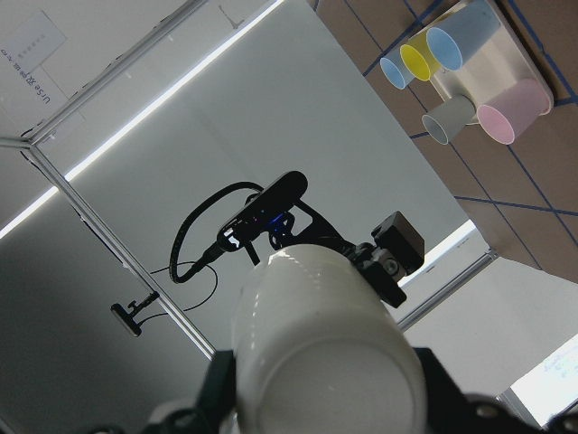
**Question:** width of the cup at column 450, row 117?
**Answer:** I'd say 6.6 centimetres.

**Question:** Need to know how long the cup at column 450, row 117 is before moving on.
**Answer:** That's around 10.0 centimetres.

